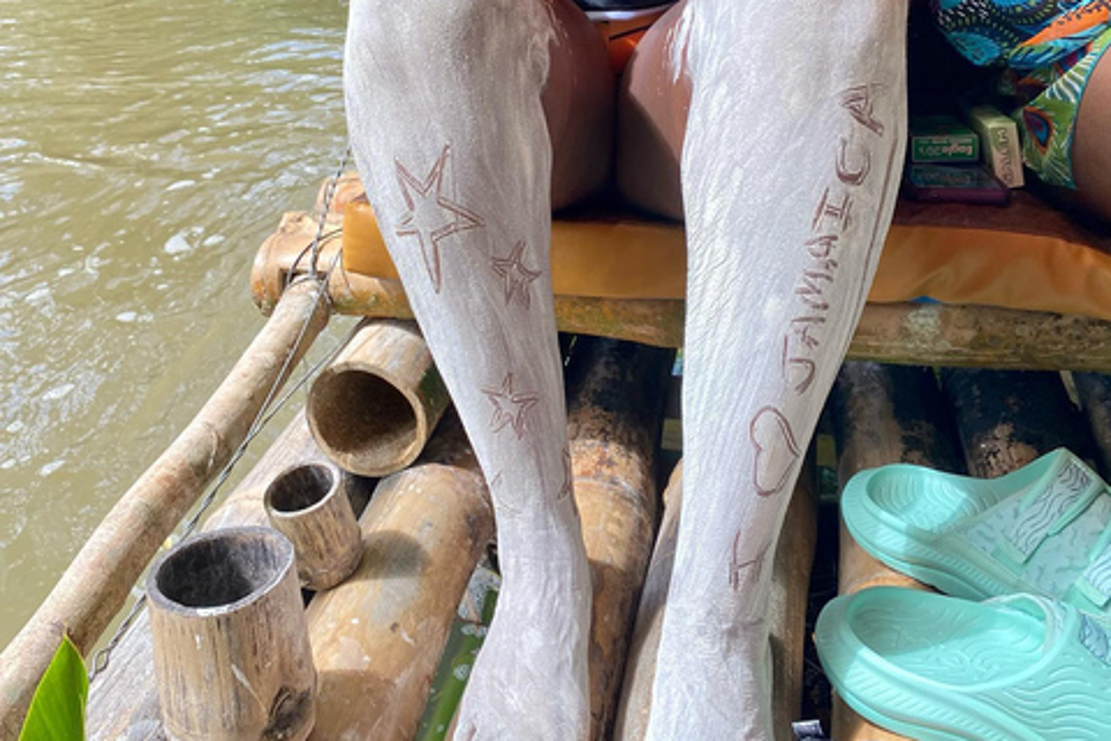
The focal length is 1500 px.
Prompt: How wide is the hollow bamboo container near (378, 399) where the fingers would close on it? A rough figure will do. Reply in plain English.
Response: Around 4 inches across.

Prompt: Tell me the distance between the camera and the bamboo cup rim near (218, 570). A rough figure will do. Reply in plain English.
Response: The bamboo cup rim near (218, 570) sits about 33 inches away.

